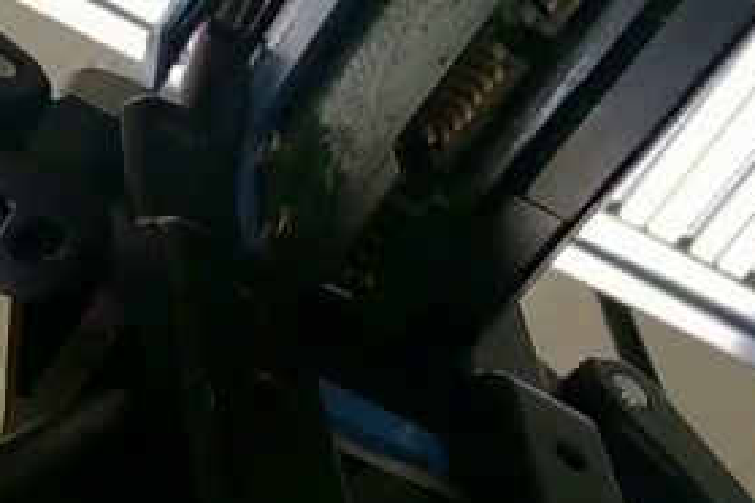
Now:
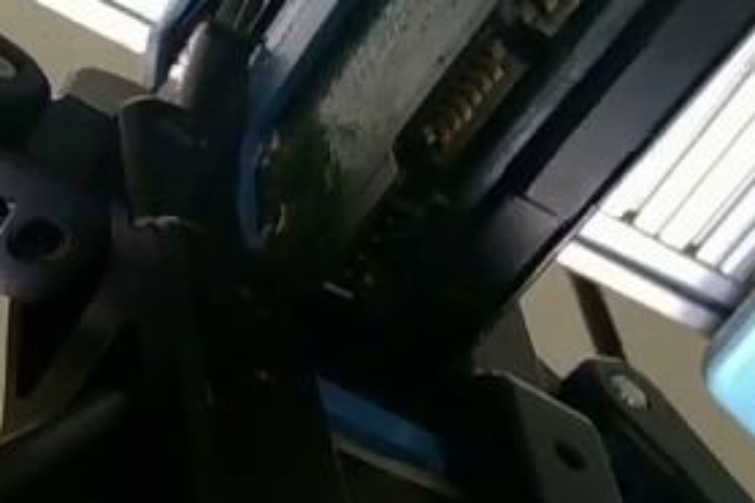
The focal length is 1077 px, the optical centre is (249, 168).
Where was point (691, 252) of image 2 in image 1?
[751, 282]
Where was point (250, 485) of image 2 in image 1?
on the gripper
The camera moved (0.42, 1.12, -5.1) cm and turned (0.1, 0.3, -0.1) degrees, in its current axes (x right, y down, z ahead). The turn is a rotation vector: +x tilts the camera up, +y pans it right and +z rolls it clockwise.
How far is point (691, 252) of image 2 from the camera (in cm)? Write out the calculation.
In image 1: (751, 282)
Lens distortion: small
With the camera's turn undone = (751, 282) rotated by (-0.1, -0.3, 0.1) degrees = (744, 284)
Disparity in x = 744 - 691 = 53 px
Pixels from centre = 744 - 249 = 495 px
Depth = (focal length · move right - pixels from centre · move ahead) / disparity = (1077 · 0.42 - 495 · (-5.1)) / 53 = (452.34 - (-2524.5)) / 53 = 2976.84 / 53 = 56.2 cm
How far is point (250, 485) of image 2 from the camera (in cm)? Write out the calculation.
In image 1: it moves with the camera, so can't triangulate
Depth by eye ≈ 7.6 cm
